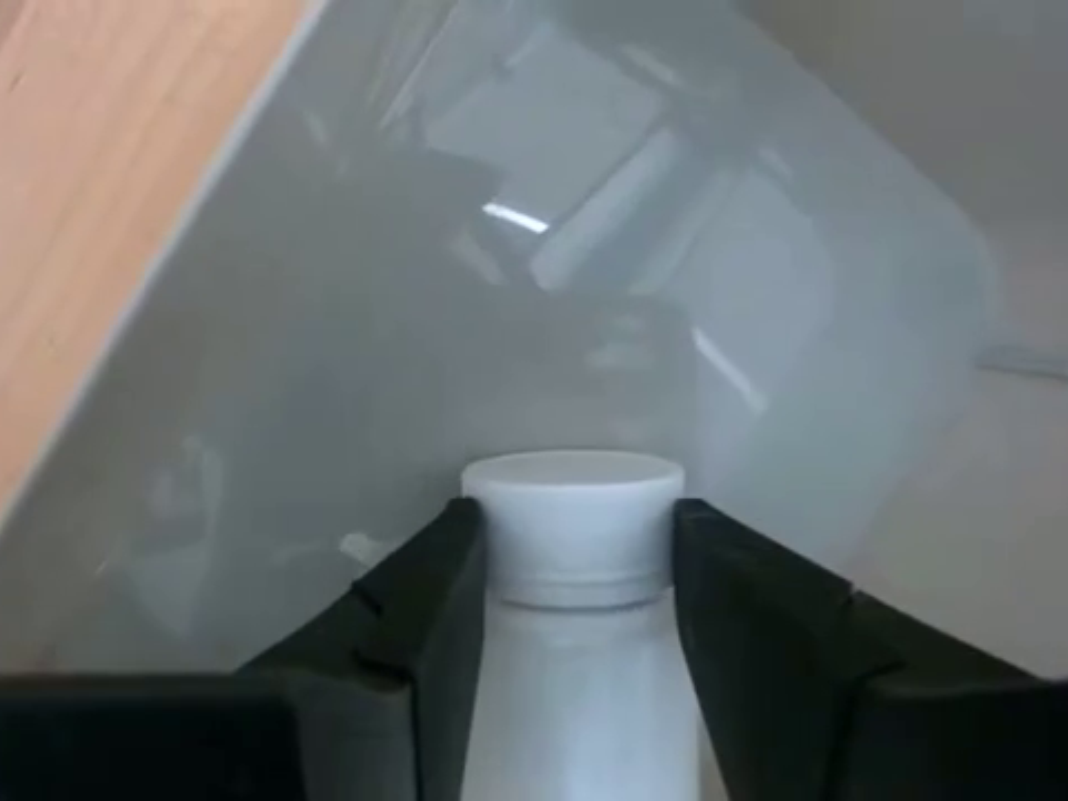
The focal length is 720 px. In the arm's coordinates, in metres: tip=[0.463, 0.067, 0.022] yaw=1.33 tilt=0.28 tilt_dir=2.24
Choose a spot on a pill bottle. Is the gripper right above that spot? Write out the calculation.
Pill bottle: at (572, 535)
Going straight down, the gripper lands at: (573, 524)
Gap right in the image ≈ -0.004 m
Gap up in the image ≈ 0.002 m
Image right, in the arm's axes = (cos(yaw), sin(yaw)) = (cos(1.33), sin(1.33)) = (0.238, 0.971)
Image up, in the arm's axes = (-sin(yaw), cos(yaw)) = (-0.971, 0.238)
Move = gap right × image right + gap up × image up = -0.004 × (0.238, 0.971) + 0.002 × (-0.971, 0.238) = (-0.003, -0.003) m
Target = tip + move = (0.463, 0.067) + (-0.003, -0.003) = (0.460, 0.064) m
Length of the move = √((-0.003)² + (-0.003)²) = 0.004 m
Lined up (within 0.02 m)? 0.004 < 0.02, so yes
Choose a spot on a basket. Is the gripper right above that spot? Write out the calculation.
Basket: at (234, 401)
Going straight down, the gripper lands at: (573, 524)
Gap right in the image ≈ -0.053 m
Gap up in the image ≈ 0.017 m
Image right, in the arm's axes = (cos(yaw), sin(yaw)) = (cos(1.33), sin(1.33)) = (0.238, 0.971)
Image up, in the arm's axes = (-sin(yaw), cos(yaw)) = (-0.971, 0.238)
Move = gap right × image right + gap up × image up = -0.053 × (0.238, 0.971) + 0.017 × (-0.971, 0.238) = (-0.029, -0.047) m
Target = tip + move = (0.463, 0.067) + (-0.029, -0.047) = (0.434, 0.020) m
Length of the move = √((-0.029)² + (-0.047)²) = 0.055 m
Lined up (within 0.02 m)? 0.055 ≥ 0.02, so no
